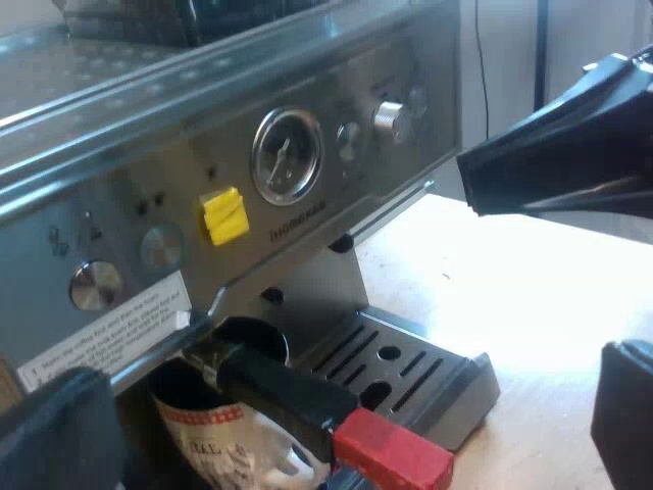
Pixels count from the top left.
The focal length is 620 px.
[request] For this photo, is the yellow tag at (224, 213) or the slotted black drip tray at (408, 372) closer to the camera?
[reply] Going with the yellow tag.
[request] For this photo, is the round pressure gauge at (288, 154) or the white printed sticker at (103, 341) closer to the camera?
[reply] Going with the white printed sticker.
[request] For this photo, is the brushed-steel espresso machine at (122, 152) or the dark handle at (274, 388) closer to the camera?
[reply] Going with the brushed-steel espresso machine.
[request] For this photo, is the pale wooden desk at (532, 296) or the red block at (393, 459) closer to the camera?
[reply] Going with the red block.
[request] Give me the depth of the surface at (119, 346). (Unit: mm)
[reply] It's 236mm away.
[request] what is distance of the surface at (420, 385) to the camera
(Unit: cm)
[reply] About 46.3cm.
